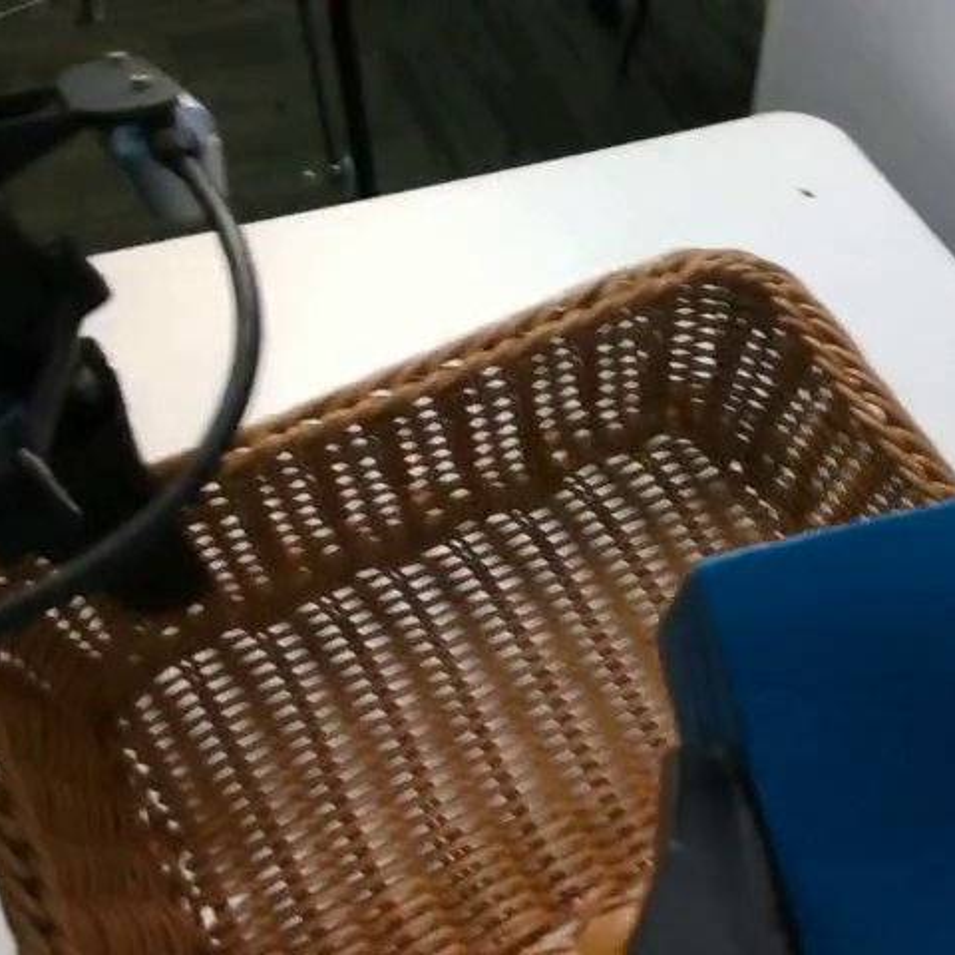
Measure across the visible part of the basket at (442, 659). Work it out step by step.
Real size ~ 21.2 cm
Opposite edges: (268, 423), (629, 901)
Size in the image = sqrt((629 - 268)**2 + (901 - 423)**2) = 599 px
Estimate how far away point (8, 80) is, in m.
1.92
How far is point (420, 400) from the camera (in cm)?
46.1
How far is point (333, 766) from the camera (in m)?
0.45
